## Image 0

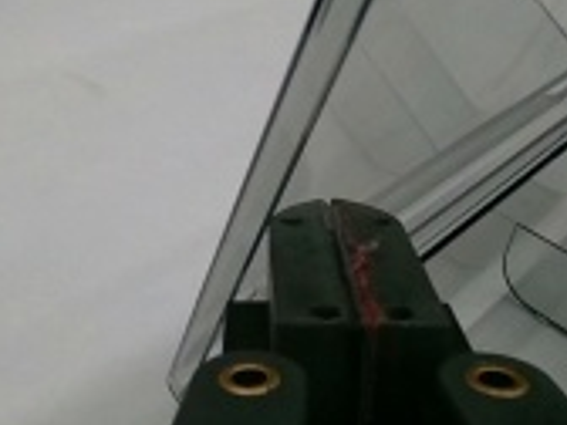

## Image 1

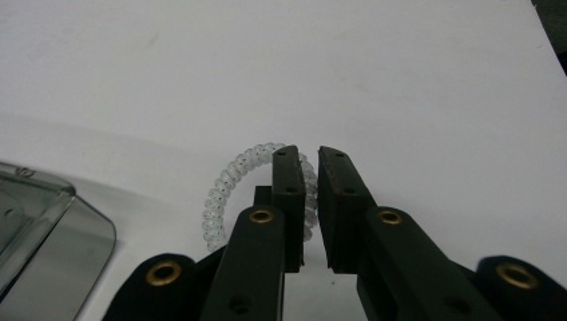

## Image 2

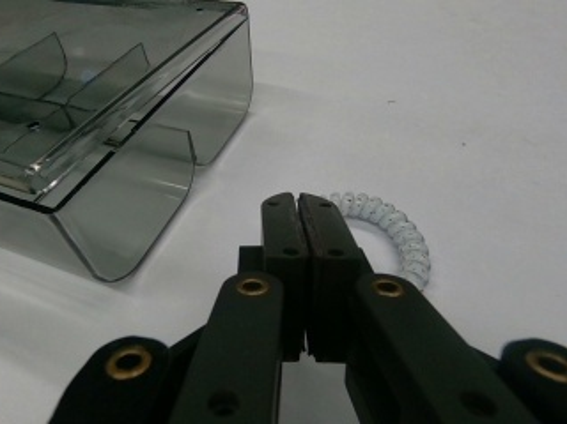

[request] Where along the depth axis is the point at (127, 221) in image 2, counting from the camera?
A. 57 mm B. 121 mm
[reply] B
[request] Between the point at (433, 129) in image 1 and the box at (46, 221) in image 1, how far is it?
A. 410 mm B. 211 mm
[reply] B
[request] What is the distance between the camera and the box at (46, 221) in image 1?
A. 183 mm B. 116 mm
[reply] B
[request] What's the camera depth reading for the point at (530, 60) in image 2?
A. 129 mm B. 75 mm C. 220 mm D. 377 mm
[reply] C
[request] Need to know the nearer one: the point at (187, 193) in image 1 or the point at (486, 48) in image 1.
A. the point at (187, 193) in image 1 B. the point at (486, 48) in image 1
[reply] A
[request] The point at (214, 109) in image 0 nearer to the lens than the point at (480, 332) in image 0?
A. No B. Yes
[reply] A
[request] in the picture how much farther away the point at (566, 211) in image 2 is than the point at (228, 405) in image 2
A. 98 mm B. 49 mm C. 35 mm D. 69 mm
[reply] A
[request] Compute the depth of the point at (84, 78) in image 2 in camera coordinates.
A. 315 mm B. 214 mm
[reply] B
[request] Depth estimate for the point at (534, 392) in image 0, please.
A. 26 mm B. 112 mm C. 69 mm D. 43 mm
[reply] C
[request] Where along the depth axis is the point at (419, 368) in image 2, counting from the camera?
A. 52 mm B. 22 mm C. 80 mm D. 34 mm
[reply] A
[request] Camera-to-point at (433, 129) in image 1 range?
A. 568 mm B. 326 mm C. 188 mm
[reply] C
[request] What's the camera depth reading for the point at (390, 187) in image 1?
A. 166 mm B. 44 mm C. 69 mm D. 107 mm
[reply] A
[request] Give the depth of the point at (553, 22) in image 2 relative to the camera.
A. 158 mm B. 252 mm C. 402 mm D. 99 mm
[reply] B
